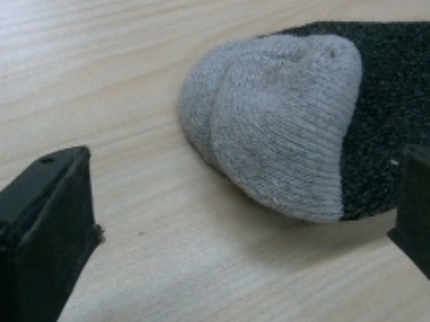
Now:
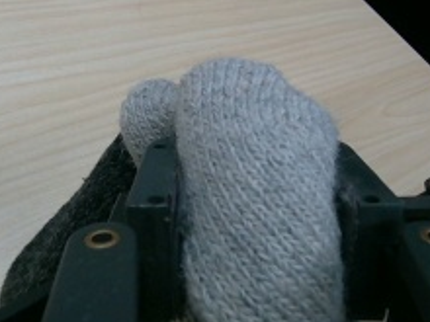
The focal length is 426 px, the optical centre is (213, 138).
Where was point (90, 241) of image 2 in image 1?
on the gripper
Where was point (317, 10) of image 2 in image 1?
out of view
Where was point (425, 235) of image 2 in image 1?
on the gripper
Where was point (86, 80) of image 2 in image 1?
out of view
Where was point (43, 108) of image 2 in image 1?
out of view
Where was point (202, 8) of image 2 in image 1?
out of view
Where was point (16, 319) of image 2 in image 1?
on the gripper
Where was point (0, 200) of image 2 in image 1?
out of view
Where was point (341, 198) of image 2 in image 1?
on the gripper
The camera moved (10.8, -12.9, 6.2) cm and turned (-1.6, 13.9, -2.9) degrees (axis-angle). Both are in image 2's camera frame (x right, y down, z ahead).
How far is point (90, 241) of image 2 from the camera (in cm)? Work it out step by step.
Same point in image 1: it moves with the camera, so can't triangulate
Depth ≈ 7.1 cm
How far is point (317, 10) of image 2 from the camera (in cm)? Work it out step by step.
Same point in image 1: out of view, so can't triangulate
Depth ≈ 42.8 cm
